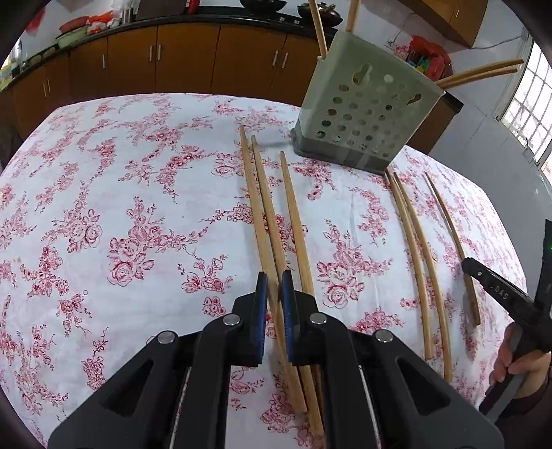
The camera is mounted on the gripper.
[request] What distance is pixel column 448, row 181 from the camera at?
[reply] 34.2 cm.
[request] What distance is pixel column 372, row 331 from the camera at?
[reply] 12.7 cm.
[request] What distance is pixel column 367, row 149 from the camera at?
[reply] 21.7 cm.
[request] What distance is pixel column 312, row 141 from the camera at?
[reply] 21.1 cm.
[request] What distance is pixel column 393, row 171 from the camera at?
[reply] 26.7 cm.
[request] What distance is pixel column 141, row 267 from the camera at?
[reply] 11.5 cm.
